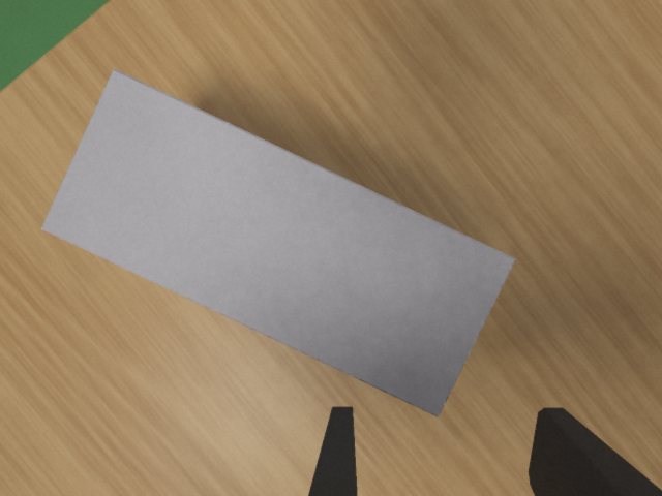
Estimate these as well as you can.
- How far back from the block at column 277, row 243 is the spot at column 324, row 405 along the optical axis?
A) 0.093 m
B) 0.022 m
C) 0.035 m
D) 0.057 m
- C) 0.035 m
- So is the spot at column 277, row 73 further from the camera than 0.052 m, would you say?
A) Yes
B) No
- A) Yes
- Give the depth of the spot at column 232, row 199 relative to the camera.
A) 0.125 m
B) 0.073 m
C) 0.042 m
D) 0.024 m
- B) 0.073 m
